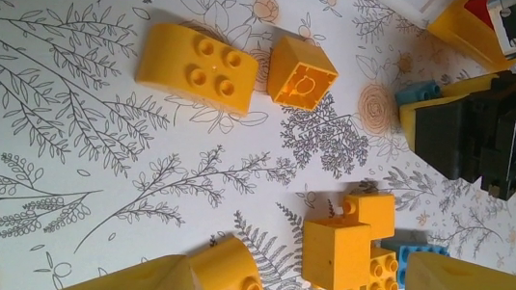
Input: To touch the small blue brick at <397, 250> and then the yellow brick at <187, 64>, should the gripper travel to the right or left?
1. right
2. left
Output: 2
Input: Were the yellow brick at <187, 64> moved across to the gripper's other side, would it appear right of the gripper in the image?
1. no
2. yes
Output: 2
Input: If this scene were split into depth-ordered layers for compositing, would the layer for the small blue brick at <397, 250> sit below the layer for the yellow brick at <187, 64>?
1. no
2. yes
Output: 2
